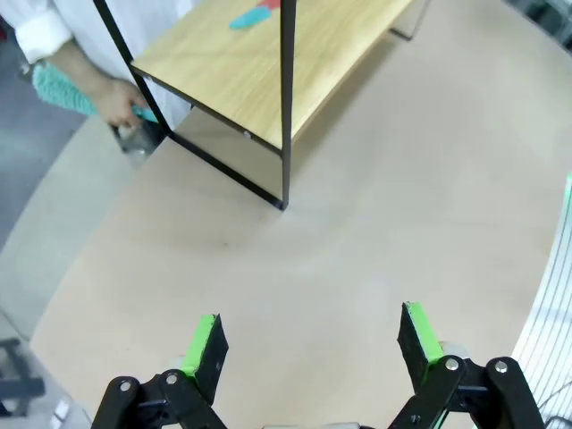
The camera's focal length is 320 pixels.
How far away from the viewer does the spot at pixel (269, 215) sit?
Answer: 41.4 cm
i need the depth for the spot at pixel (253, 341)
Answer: 37.1 cm
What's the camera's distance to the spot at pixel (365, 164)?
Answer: 43.5 cm
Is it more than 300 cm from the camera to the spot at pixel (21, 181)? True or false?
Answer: false
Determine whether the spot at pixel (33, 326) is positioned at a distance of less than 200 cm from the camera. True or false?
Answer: true
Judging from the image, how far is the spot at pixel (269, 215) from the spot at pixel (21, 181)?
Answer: 177.0 cm
